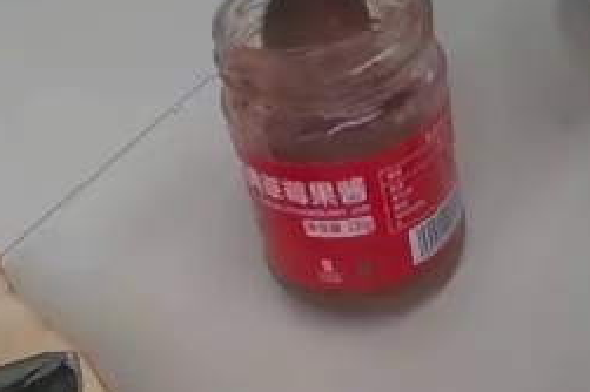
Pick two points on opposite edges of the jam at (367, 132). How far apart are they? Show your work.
Actual span ≈ 5.1 cm
Endpoints: (237, 149), (451, 122)
Span in the image = √((451 - 237)² + (149 - 122)²) = 216 px
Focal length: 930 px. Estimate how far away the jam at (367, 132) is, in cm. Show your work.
Distance from the camera = focal length · actual span / span in the image = 930 · 5.1 / 216 = 22.0 cm
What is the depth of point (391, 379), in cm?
24.6
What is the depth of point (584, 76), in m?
0.317
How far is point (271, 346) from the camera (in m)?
0.259
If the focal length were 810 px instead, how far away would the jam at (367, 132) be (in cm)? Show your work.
Distance from the camera = focal length · actual span / span in the image = 810 · 5.1 / 216 = 19.1 cm
